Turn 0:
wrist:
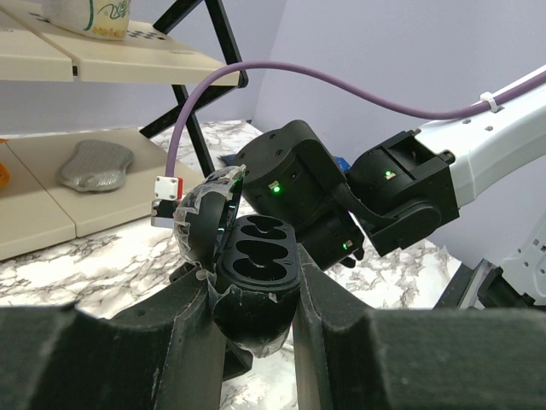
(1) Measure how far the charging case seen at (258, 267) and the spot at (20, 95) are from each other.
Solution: About 669 mm
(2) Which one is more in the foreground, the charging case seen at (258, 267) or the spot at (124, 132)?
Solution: The charging case seen at (258, 267)
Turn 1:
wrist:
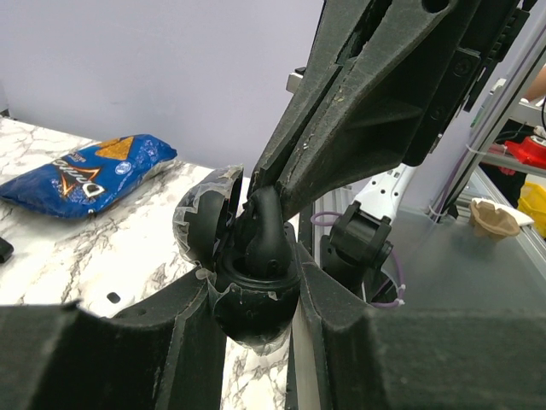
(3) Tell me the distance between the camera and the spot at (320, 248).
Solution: About 623 mm
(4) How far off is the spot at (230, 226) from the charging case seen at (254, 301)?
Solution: About 23 mm
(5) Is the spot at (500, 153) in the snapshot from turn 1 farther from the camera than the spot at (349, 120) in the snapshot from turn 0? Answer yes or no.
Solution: Yes
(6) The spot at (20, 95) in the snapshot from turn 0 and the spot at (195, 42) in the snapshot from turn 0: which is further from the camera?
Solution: The spot at (195, 42) in the snapshot from turn 0
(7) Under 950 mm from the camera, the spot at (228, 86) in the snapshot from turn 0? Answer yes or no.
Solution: Yes
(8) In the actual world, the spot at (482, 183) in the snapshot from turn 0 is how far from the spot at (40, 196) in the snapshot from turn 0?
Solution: About 521 mm
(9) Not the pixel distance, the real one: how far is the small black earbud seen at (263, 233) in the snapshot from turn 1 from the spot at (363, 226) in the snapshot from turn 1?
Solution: About 411 mm
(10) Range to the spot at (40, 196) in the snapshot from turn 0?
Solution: About 453 mm
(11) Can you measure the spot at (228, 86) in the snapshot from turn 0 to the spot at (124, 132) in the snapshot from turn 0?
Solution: About 281 mm
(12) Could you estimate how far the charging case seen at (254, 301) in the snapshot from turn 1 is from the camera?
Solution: About 81 mm
